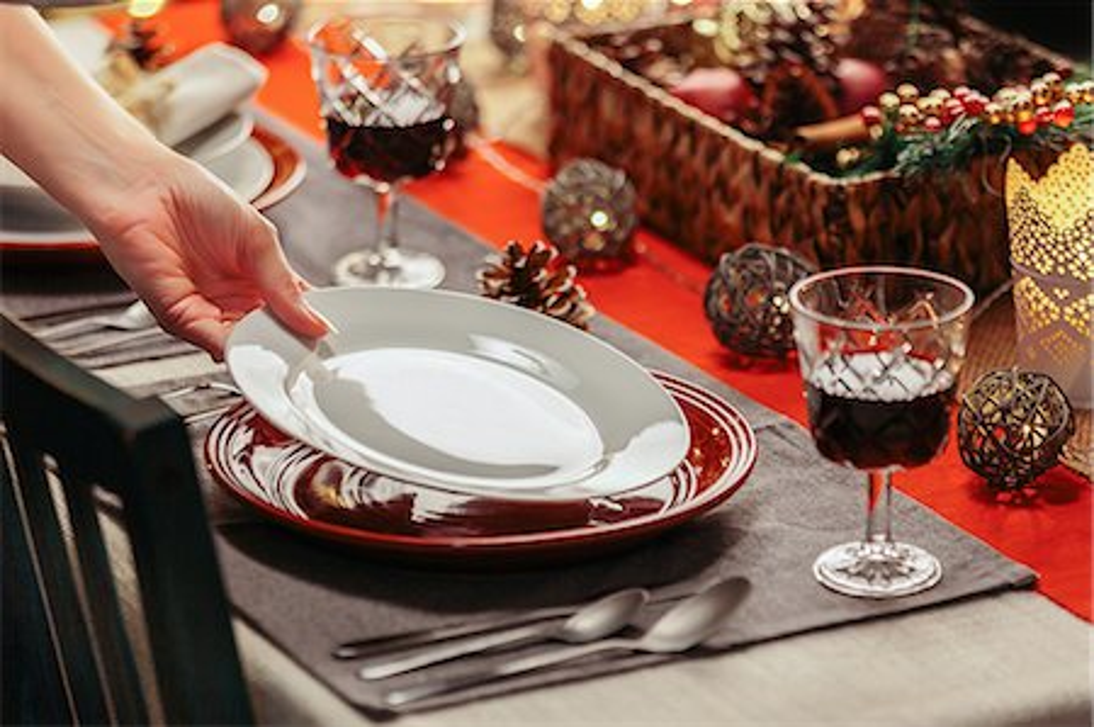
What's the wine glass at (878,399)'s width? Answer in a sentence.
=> The estimated width of the wine glass at (878,399) is 7.1 centimeters.
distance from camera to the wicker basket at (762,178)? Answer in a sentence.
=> The camera is separated from the wicker basket at (762,178) by 208.5 centimeters.
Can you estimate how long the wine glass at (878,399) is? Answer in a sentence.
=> The overall length of the wine glass at (878,399) works out to 15.9 centimeters.
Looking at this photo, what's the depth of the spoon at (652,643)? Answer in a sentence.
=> The estimated depth of the spoon at (652,643) from the camera is 161.4 centimeters.
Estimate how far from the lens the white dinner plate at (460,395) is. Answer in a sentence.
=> Seen from the camera, the white dinner plate at (460,395) lies at a depth of 180.9 centimeters.
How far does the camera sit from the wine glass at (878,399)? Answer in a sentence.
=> The wine glass at (878,399) has a depth from the camera of 163.6 centimeters.
